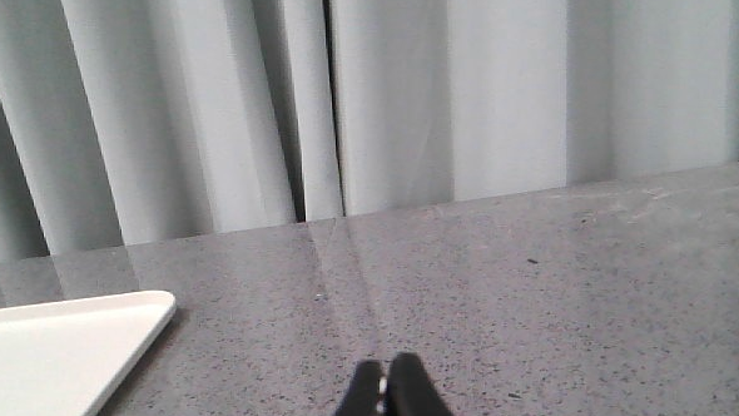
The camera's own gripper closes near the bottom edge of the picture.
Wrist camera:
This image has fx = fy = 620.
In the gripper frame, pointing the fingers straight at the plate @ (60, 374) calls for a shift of 0.209 metres to the left and 0.150 metres down.
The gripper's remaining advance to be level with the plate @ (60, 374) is 0.238 metres.
